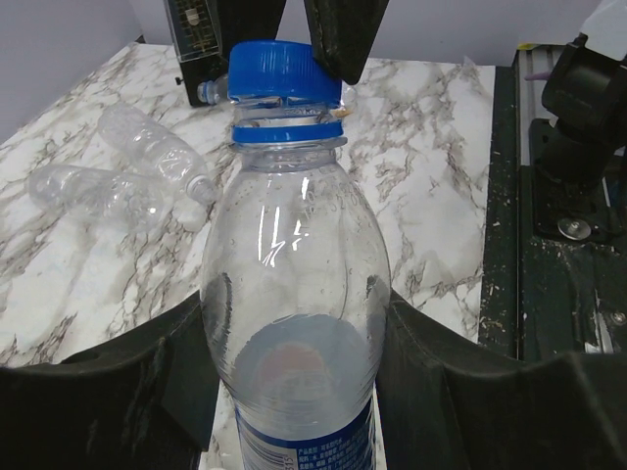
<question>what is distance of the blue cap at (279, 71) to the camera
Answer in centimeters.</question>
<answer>8.5 centimeters.</answer>
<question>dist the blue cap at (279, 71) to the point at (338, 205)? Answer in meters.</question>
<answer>0.035 meters.</answer>
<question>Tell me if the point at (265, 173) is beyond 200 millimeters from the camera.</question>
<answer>No.</answer>
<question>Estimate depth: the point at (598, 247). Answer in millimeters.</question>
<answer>375 millimeters.</answer>
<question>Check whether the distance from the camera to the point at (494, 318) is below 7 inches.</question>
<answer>No.</answer>
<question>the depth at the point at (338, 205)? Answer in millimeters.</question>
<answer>101 millimeters.</answer>
